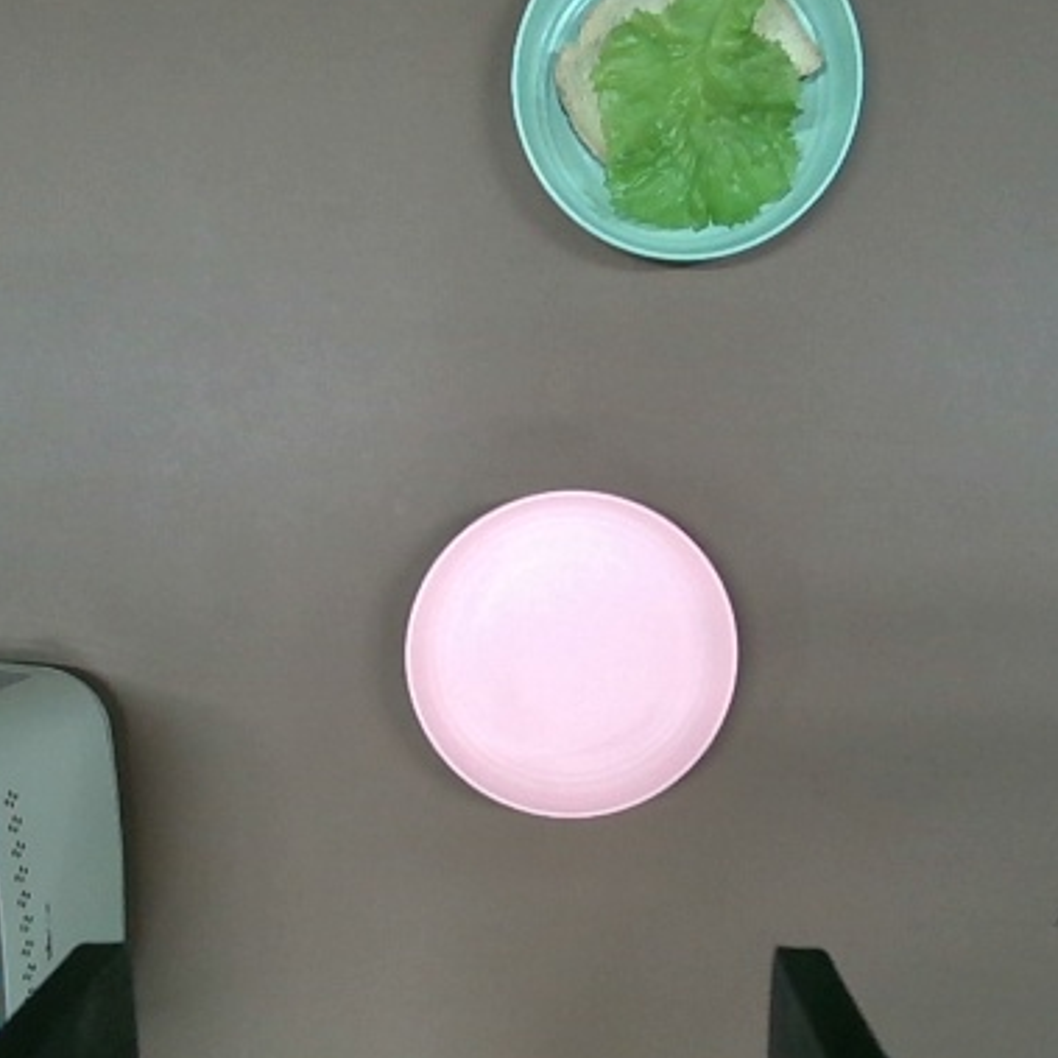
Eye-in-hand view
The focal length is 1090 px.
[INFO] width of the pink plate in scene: 19.9 cm
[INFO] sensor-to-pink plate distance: 67.0 cm
